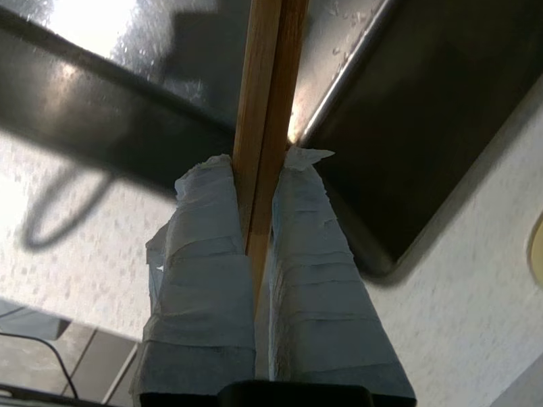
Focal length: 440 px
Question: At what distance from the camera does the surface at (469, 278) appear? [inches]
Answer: roughly 12.8 in

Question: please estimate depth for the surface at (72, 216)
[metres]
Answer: roughly 0.227 m

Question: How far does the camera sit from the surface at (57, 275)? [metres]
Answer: roughly 0.238 m

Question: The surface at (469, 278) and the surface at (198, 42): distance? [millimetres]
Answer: roughly 301 mm

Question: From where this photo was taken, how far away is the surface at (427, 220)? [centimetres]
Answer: roughly 31.0 cm

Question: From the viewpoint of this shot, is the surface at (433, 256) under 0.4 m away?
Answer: yes

